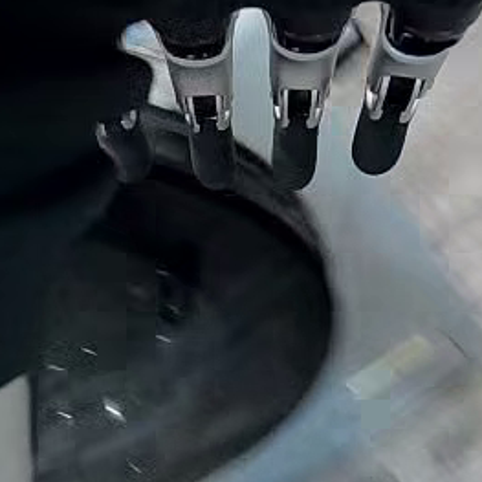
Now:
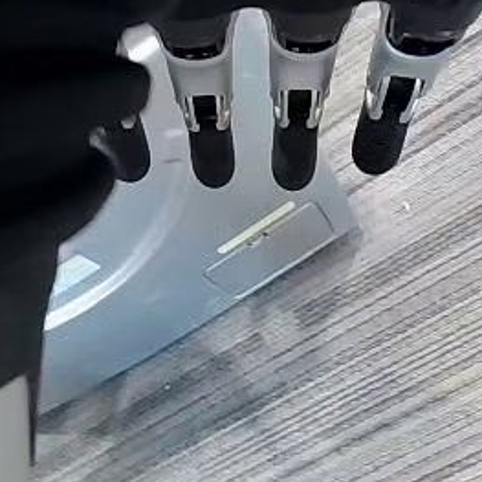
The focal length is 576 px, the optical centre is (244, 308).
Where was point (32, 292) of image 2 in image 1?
on the gripper
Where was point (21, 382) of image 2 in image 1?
on the gripper
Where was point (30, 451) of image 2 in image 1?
on the gripper
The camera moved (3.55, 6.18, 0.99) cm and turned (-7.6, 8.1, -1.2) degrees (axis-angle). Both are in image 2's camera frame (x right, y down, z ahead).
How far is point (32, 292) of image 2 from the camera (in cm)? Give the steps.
Same point in image 1: it moves with the camera, so can't triangulate
Estimated depth ≈ 6.4 cm
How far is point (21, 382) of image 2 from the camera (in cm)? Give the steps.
Same point in image 1: it moves with the camera, so can't triangulate
Estimated depth ≈ 6.9 cm
